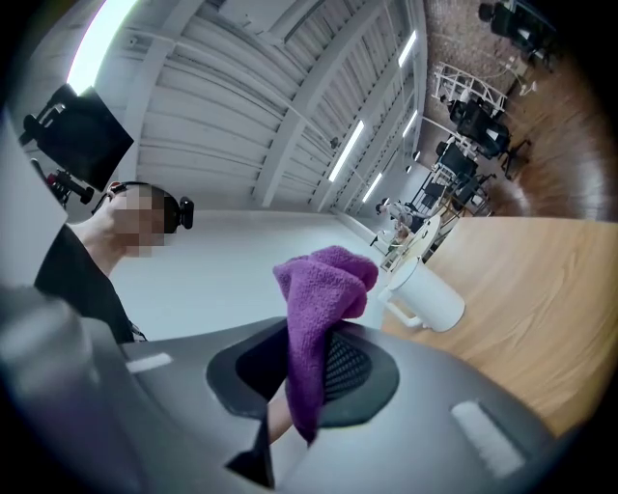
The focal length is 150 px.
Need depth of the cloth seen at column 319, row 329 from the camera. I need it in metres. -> Maybe 0.079 metres.
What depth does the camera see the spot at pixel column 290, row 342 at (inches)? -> I'd say 3.3 inches.
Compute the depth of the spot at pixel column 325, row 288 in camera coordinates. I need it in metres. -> About 0.085 metres from the camera.
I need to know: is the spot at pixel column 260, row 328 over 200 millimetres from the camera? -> no
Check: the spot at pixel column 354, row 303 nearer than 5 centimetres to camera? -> no
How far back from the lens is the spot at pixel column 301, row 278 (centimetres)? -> Depth: 9.0 centimetres.
